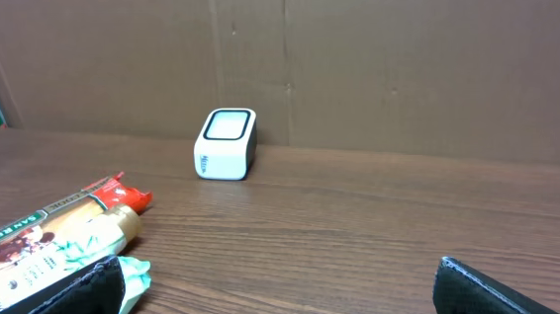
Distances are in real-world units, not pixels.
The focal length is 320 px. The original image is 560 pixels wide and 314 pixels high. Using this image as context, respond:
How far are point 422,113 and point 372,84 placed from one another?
0.10 metres

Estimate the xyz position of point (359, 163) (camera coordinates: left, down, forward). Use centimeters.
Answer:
(-14.4, 1.1, 58.0)

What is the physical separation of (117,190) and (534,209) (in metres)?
0.56

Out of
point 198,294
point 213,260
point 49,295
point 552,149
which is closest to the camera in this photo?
point 49,295

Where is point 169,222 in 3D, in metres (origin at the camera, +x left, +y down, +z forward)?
(0.151, 0.090, 0.438)

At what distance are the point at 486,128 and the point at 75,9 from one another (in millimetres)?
845

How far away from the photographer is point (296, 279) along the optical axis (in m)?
0.34

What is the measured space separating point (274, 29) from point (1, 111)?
821 mm

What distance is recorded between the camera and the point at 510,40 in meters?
0.49

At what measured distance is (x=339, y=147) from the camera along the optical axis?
0.64 meters

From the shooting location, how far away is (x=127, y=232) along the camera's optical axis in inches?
14.33

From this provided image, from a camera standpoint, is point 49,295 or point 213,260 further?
point 213,260

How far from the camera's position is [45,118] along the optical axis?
837mm

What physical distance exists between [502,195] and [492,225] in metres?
0.09

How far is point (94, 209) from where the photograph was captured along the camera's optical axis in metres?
0.38

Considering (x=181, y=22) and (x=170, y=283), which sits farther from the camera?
(x=181, y=22)

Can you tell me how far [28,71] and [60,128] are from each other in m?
0.15

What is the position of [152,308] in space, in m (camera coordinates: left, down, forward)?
(0.124, 0.148, 0.310)

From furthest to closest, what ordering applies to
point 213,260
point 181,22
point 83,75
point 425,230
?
point 83,75, point 181,22, point 425,230, point 213,260

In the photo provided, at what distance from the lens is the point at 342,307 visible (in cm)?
30.4

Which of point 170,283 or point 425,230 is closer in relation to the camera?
point 170,283

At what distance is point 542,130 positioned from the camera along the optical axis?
52.6 cm

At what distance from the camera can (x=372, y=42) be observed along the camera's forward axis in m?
0.54
